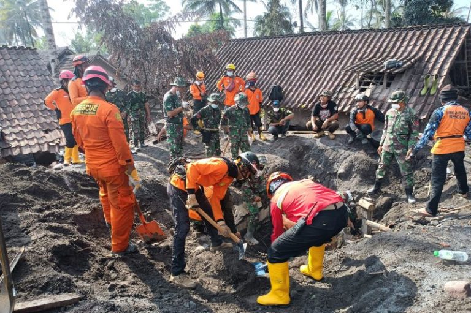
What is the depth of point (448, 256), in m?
3.965
